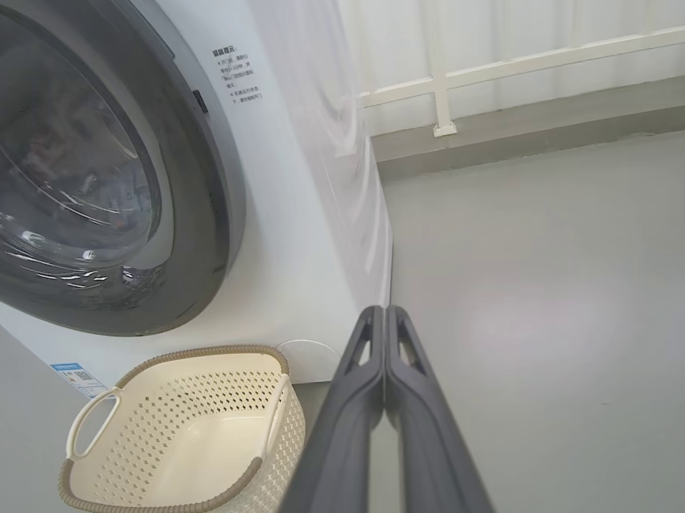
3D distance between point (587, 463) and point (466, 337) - 0.23m
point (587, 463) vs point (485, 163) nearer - point (587, 463)
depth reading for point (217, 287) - 0.41m
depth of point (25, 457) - 0.69m
